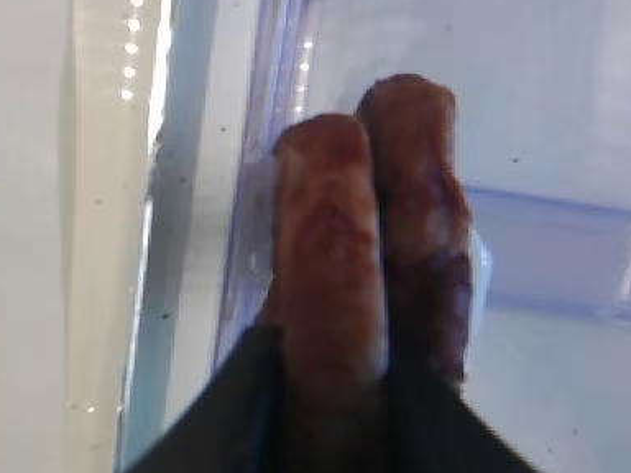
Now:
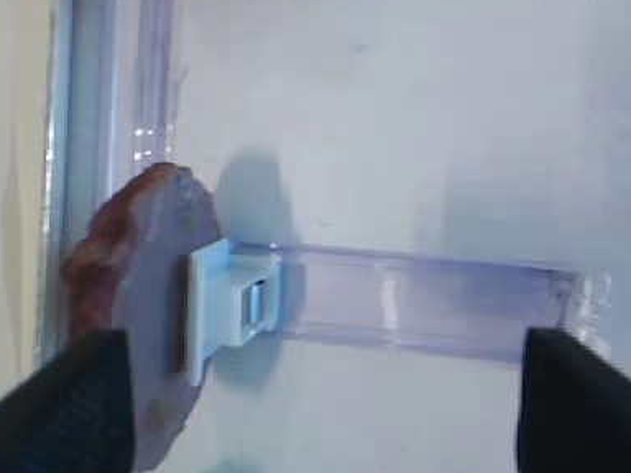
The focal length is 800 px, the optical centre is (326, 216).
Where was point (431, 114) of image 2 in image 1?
out of view
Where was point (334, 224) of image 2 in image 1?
[541, 161]
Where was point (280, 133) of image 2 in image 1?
[488, 31]
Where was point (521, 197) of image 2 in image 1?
out of view
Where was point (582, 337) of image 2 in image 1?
out of view
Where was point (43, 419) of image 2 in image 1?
on the gripper
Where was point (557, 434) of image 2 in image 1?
on the gripper
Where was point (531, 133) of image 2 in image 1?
out of view
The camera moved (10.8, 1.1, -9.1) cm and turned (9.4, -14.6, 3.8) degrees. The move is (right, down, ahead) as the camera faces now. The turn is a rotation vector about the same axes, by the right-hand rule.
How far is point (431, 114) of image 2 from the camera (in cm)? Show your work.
Match in image 1: out of view, so can't triangulate
Estimated depth ~ 27.7 cm
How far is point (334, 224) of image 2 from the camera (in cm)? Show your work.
Match in image 1: (541, 161)
Lens distortion: small
Corrected for the turn = (541, 161) rotated by (-9.4, 14.6, -3.8) degrees = (782, 271)
Shift in x = 782 - 334 = 448 px
Pixels from centre = 782 - 326 = 456 px
Depth = (focal length * move right - pixels from centre * move ahead) / shift = (800 * 10.8 - 456 * (-9.1)) / 448 = (8640 - (-4149.6)) / 448 = 12789.6 / 448 = 28.5 cm
